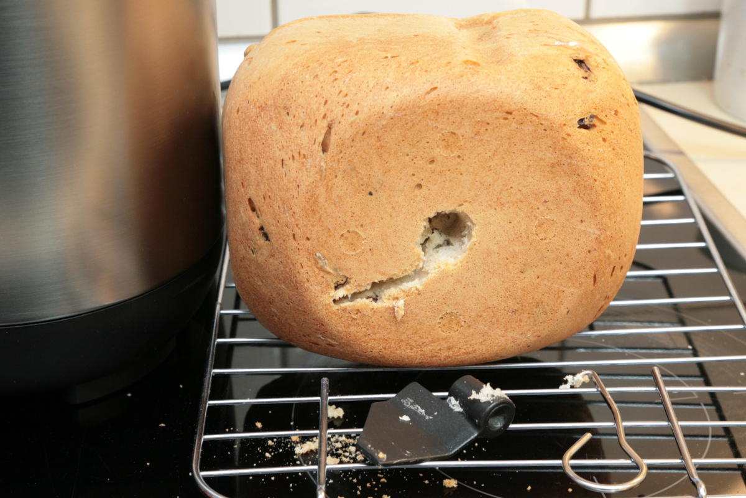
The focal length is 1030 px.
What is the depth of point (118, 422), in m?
0.45
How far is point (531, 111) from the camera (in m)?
0.41
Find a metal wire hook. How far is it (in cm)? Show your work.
Position in the image: (621, 444)
Edges: (594, 371), (609, 491)
Size in pixels = sqrt((609 - 594)**2 + (491 - 371)**2) = 121 px
Physical size ~ 4.5 cm
Distance = focal length * physical size / size in pixels = 1030 * 4.5 / 121 = 38.3 cm
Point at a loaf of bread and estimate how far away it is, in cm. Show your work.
Position in the image: (432, 183)
Edges: (226, 192), (641, 177)
Size in pixels = sqrt((641 - 226)**2 + (192 - 177)**2) = 415 px
Physical size ~ 17.1 cm
Distance = focal length * physical size / size in pixels = 1030 * 17.1 / 415 = 42.4 cm
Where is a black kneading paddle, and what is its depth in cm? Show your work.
Position in the image: (432, 423)
Edges: (357, 441), (512, 404)
Size in pixels = sqrt((512 - 357)**2 + (441 - 404)**2) = 159 px
Physical size ~ 6.3 cm
Distance = focal length * physical size / size in pixels = 1030 * 6.3 / 159 = 40.8 cm
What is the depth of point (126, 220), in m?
0.41
